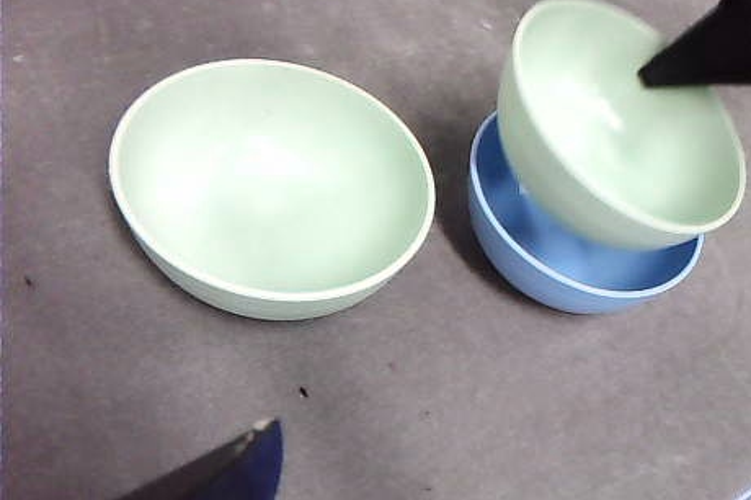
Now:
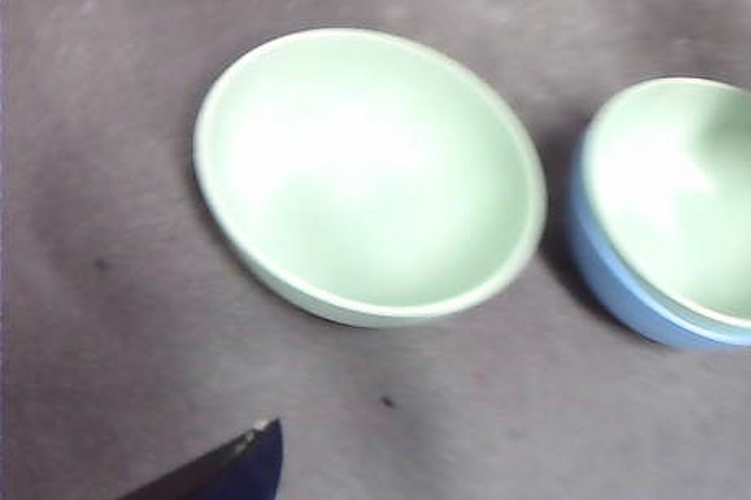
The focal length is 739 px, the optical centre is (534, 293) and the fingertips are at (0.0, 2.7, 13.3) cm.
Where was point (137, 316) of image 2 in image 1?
[63, 326]
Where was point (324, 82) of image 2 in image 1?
[231, 108]
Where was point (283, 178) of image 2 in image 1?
[199, 197]
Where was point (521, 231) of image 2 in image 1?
[421, 219]
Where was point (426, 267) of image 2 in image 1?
[336, 258]
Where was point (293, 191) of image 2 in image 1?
[209, 208]
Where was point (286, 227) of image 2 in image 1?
[204, 237]
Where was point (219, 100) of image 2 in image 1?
[130, 129]
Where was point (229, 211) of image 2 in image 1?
[144, 226]
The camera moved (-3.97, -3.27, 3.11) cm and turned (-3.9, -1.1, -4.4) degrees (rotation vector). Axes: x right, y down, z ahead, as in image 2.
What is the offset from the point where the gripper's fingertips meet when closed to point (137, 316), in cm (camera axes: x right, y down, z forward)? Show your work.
Match in image 1: (63, 326)
Lens distortion: small
Without the rotation = (63, 326) rotated by (3.9, 1.1, 4.4) degrees = (83, 240)
Shift in y = 240 − 316 = -76 px
Pixels from centre = 240 − 293 = -53 px
Depth = (focal length × move down − pixels from centre × move ahead) / shift = (739 × (-3.27) − (-53) × 3.11) / (-76) = (-2416.53 − (-164.83)) / (-76) = -2251.7 / (-76) = 29.6 cm
Right of the camera ≈ -15.7 cm
Down from the camera ≈ 0.9 cm
Offset = (right, down, depth) − fingertips = (-15.7, 0.9, 29.6) − (0.0, 2.7, 13.3) = (-15.7, -1.8, 16.3) cm
Between the fingers? no
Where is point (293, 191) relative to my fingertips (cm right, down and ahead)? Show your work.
Match in image 1: (209, 208)
Lens distortion: small
Without the rotation = (209, 208) rotated by (3.9, 1.1, 4.4) degrees = (232, 133)
Shift in x = 232 − 293 = -61 px
Pixels from centre = 232 − 534 = -302 px
Depth = (focal length × move right − pixels from centre × move ahead) / shift = (739 × (-3.97) − (-302) × 3.11) / (-61) = (-2933.83 − (-939.22)) / (-61) = -1994.61 / (-61) = 32.7 cm
Right of the camera = (x − centre x) × depth / focal length = (293 − 534) × 32.7 / 739 = -10.7 cm
Down from the camera = (y − centre y) × depth / focal length = (191 − 293) × 32.7 / 739 = -4.5 cm
Offset = (right, down, depth) − fingertips = (-10.7, -4.5, 32.7) − (0.0, 2.7, 13.3) = (-10.7, -7.2, 19.4) cm
Between the fingers? no
